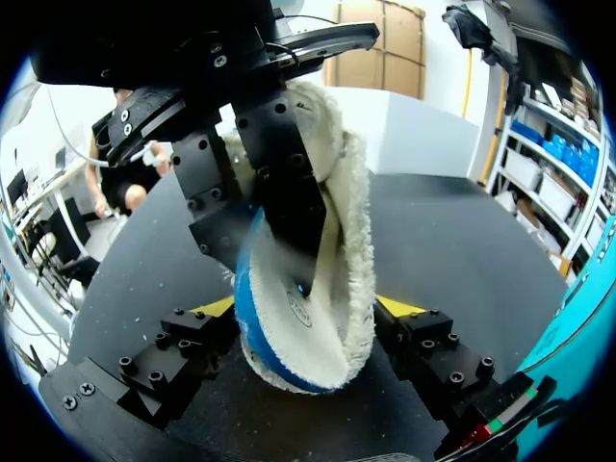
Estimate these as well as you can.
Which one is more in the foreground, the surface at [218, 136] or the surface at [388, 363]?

Should be the surface at [218, 136].

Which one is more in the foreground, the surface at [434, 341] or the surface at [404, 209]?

Should be the surface at [434, 341].

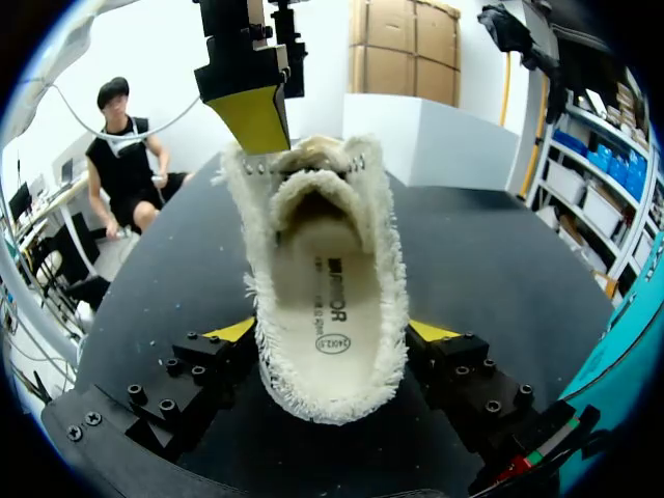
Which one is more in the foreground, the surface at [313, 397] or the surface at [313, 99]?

Should be the surface at [313, 397].

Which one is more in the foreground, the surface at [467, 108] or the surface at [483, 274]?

Should be the surface at [483, 274].

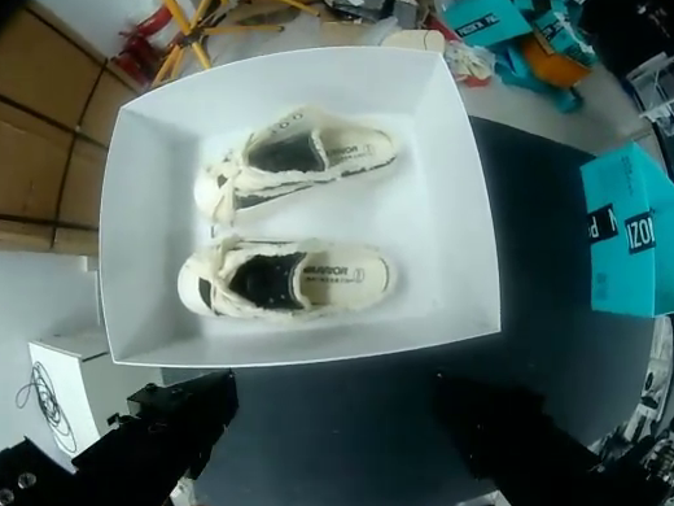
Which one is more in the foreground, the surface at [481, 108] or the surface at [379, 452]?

Should be the surface at [379, 452].

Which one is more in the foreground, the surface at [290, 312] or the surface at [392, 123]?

Should be the surface at [290, 312].

